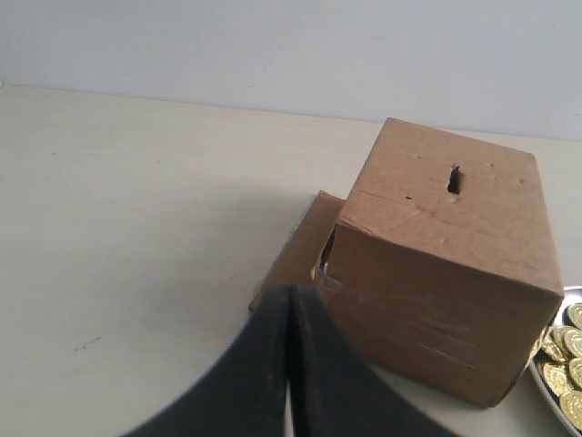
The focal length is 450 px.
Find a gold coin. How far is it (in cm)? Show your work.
Position in the image: (573, 337)
Endpoints: (572, 330), (572, 354)
Span in the image = 354 − 330 = 24 px
True span ≈ 1.8 cm
Depth = focal length × true span ÷ span in the image = 450 × 1.8 ÷ 24 = 33.8 cm
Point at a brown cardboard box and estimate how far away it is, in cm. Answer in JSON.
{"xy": [439, 281], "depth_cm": 27.2}
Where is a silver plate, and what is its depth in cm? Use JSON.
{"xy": [573, 293], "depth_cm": 40.5}
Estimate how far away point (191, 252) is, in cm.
40.5
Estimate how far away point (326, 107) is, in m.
0.686
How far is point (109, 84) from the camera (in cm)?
65.6
